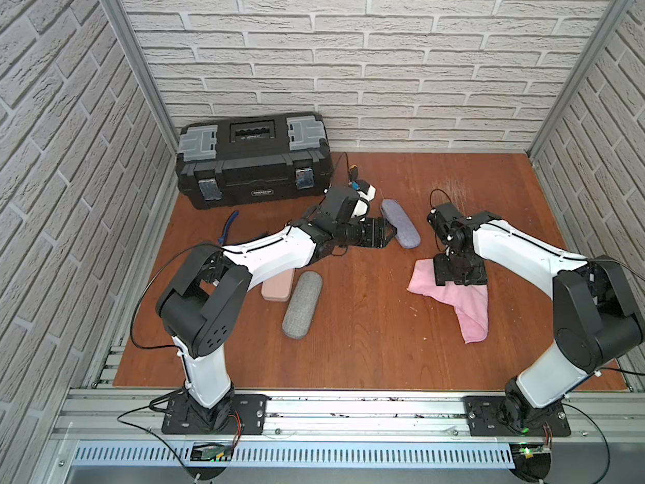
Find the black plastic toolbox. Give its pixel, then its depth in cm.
(235, 163), 97.2 cm
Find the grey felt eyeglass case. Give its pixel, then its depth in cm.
(303, 302), 87.2 cm
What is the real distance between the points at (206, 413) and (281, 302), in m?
0.301
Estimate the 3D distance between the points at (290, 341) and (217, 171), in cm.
45.4
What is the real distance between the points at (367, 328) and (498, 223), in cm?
40.6
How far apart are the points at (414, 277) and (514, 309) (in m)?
0.250
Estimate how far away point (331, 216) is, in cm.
71.5
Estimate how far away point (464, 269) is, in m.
0.770
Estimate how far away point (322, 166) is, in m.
0.999
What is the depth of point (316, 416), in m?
0.767
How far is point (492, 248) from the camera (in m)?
0.623
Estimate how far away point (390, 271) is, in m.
0.960
